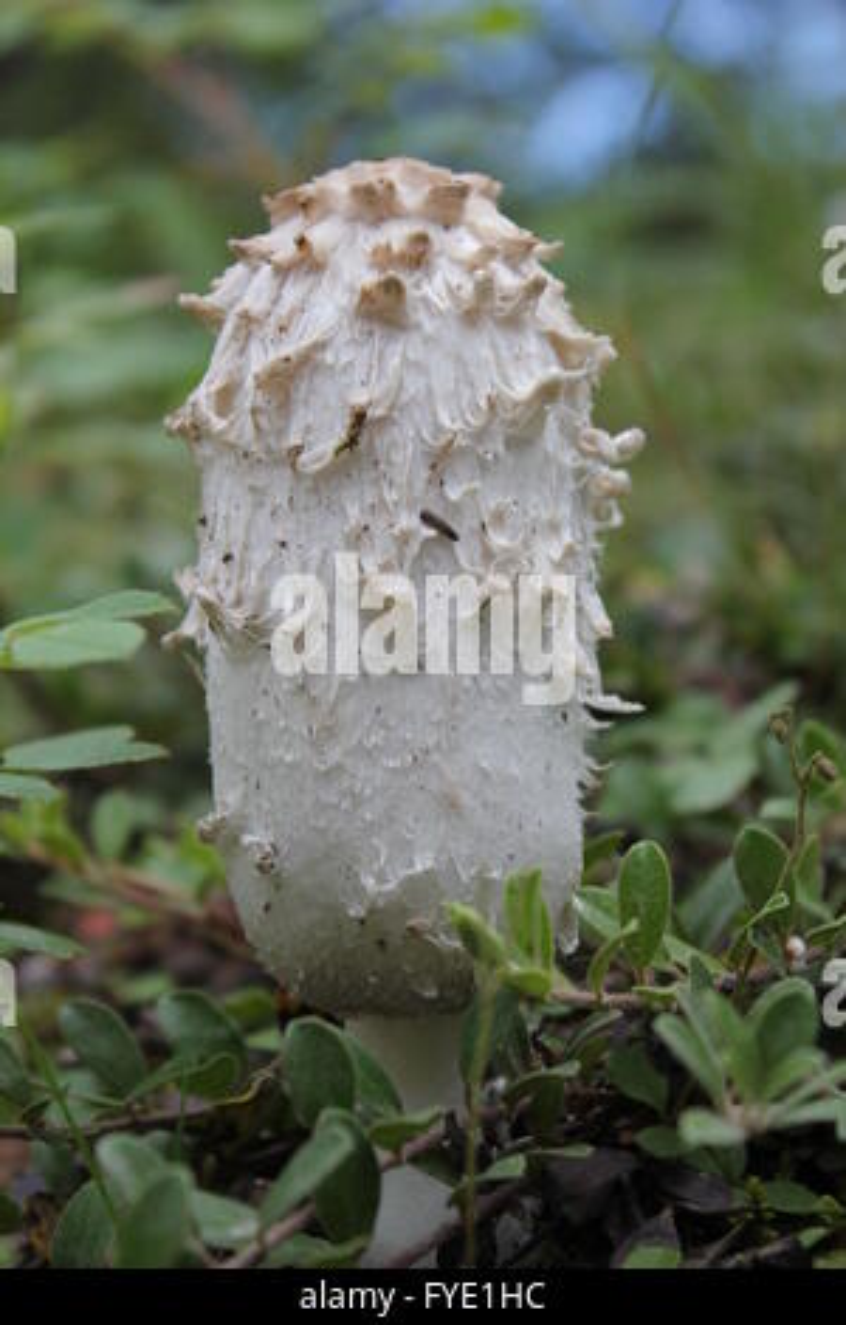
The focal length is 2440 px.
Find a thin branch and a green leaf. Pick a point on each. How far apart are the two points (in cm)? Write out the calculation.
Thin branch: at (458, 1224), depth ~ 28.0 cm
Green leaf: at (348, 1182), depth ~ 26.7 cm
Difference across the image ~ 1.4 cm
Depth difference = 28.0 - 26.7 = 1.3 cm
Total distance = sqrt(difference across the image**2 + depth difference**2) = sqrt(1.4**2 + 1.3**2) = 1.9 cm
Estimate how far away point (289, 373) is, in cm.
28.8
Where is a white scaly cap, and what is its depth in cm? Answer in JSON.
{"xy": [415, 483], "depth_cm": 28.7}
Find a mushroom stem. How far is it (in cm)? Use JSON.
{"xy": [418, 1089], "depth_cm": 31.2}
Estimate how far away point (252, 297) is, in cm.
29.9
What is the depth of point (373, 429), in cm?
28.7
